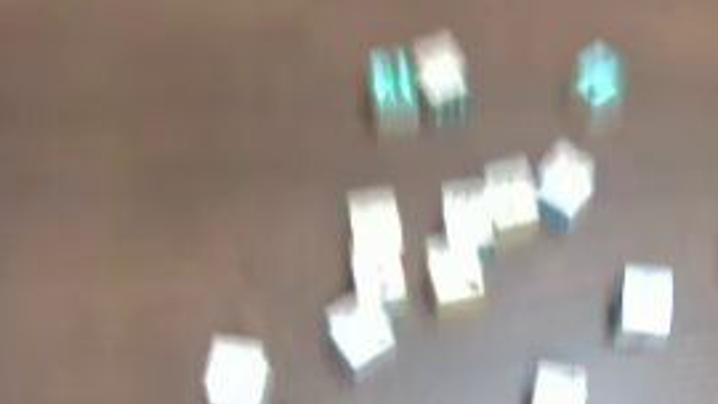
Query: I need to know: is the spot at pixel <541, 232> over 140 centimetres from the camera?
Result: no
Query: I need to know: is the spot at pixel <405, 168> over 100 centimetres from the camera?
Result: no
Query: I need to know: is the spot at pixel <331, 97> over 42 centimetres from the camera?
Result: yes
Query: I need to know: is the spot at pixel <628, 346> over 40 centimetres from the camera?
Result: yes
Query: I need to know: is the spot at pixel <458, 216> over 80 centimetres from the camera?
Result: no
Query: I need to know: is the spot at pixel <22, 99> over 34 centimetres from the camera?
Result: yes
